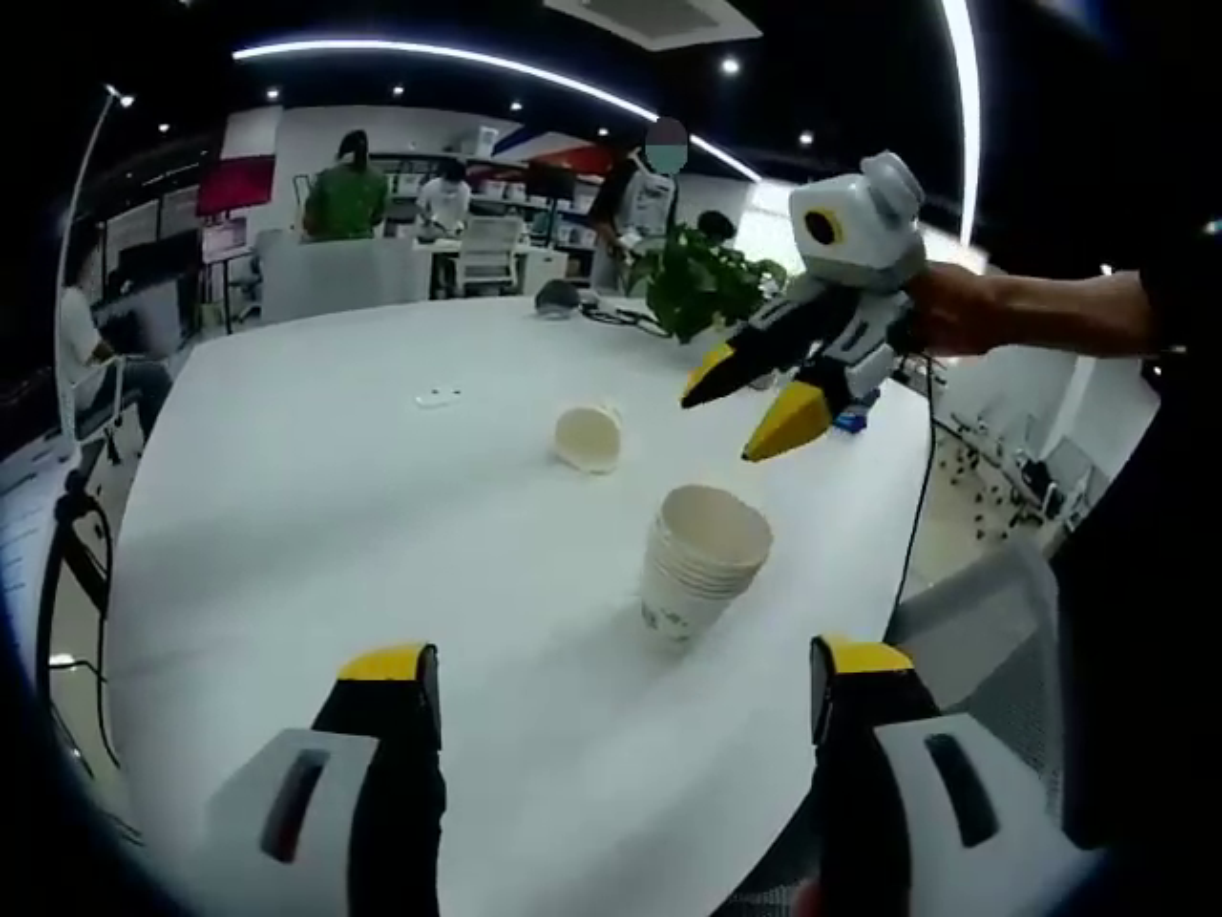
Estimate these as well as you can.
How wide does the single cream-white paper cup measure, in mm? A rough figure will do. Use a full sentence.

A grasp on the single cream-white paper cup requires a jaw opening of about 74 mm.

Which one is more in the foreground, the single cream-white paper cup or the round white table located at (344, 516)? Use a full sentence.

Of the single cream-white paper cup and the round white table, the one in front from the camera's view is the round white table.

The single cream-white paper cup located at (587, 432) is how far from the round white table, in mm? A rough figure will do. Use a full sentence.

The real-world distance between the round white table and the single cream-white paper cup is approximately 263 mm.

